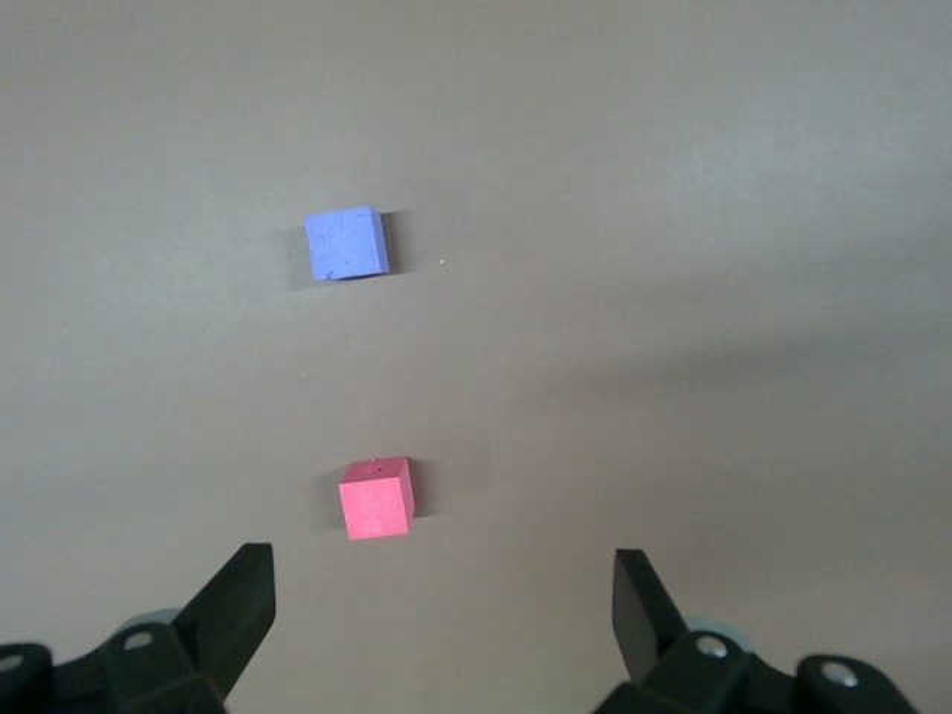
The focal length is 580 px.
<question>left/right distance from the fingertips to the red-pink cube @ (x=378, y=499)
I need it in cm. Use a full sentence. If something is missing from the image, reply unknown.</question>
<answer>Compared with the fingertips, the red-pink cube @ (x=378, y=499) sits off to the side by 8.9 centimeters to the left.</answer>
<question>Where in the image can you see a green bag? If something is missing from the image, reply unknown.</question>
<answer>unknown</answer>
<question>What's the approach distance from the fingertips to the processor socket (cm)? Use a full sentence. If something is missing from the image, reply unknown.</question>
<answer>unknown</answer>
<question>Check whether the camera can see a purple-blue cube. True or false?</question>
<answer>True.</answer>
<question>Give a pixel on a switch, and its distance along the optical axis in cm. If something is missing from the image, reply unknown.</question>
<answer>unknown</answer>
